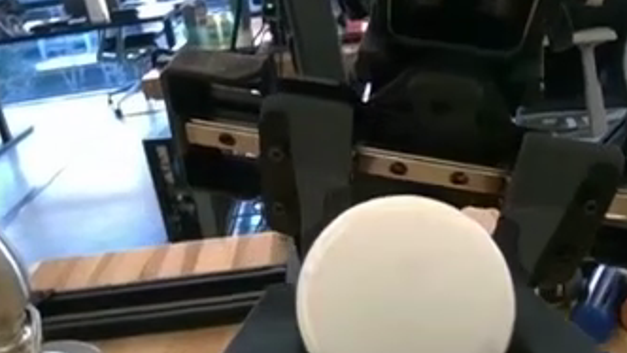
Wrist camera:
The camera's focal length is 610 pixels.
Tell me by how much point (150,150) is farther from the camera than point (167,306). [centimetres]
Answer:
Just about 190.7 centimetres.
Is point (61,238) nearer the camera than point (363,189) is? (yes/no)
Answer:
no
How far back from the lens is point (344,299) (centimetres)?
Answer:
Maybe 7.4 centimetres.
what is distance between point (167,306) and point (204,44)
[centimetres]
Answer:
They're about 163.3 centimetres apart.
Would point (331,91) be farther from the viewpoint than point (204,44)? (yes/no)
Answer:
no
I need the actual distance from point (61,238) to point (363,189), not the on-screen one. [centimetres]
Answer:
285.8 centimetres or so.
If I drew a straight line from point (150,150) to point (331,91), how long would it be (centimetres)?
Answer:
Just about 241.5 centimetres.
